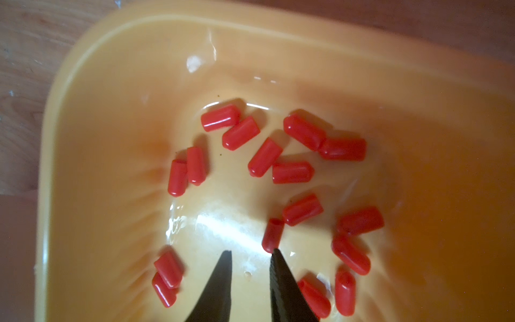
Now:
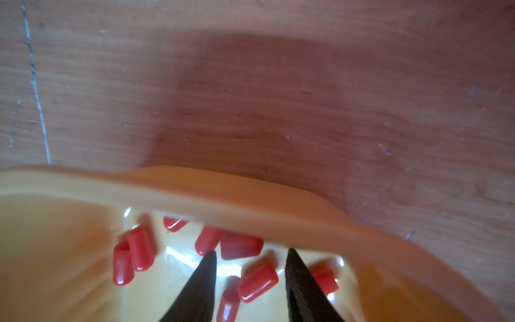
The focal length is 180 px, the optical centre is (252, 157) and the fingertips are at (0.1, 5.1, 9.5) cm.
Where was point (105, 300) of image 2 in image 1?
[155, 210]
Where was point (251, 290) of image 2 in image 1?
[293, 216]
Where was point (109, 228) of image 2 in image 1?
[170, 141]
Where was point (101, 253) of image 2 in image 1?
[160, 163]
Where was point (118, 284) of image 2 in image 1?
[172, 195]
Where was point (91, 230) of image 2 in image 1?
[157, 135]
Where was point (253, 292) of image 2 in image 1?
[295, 218]
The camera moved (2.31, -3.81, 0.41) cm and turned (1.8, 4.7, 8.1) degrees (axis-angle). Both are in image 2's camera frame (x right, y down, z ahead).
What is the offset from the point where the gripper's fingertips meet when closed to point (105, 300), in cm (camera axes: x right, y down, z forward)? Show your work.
Same point in image 1: (155, 210)
Lens distortion: small
Without the rotation = (155, 210) rotated by (-1.8, -4.7, -8.1) degrees = (143, 234)
Parallax in y = 234 - 300 = -66 px
Pixels from centre = 234 - 157 = 77 px
Depth = (focal length * move down - pixels from centre * move ahead) / parallax = (180 * (-3.81) - 77 * 0.41) / (-66) = (-685.8 - 31.57) / (-66) = -717.37 / (-66) = 10.9 cm
Right of the camera: about -8.9 cm
Down from the camera: about 8.1 cm
Offset = (right, down, depth) - fingertips = (-8.9, 8.1, 10.9) - (0.1, 5.1, 9.5) = (-9.0, 3.0, 1.4) cm
Would the fingertips close on that exact spot? no
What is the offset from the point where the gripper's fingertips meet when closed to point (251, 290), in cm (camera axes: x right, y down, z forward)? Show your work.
Same point in image 1: (293, 216)
Lens distortion: small
Without the rotation = (293, 216) rotated by (-1.8, -4.7, -8.1) degrees = (286, 216)
Parallax in y = 216 - 290 = -74 px
Pixels from centre = 216 - 157 = 59 px
Depth = (focal length * move down - pixels from centre * move ahead) / parallax = (180 * (-3.81) - 59 * 0.41) / (-74) = (-685.8 - 24.19) / (-74) = -709.99 / (-74) = 9.6 cm
Right of the camera: about 0.0 cm
Down from the camera: about 6.6 cm
Offset = (right, down, depth) - fingertips = (0.0, 6.6, 9.6) - (0.1, 5.1, 9.5) = (-0.1, 1.5, 0.1) cm
Would the fingertips close on that exact spot? maybe
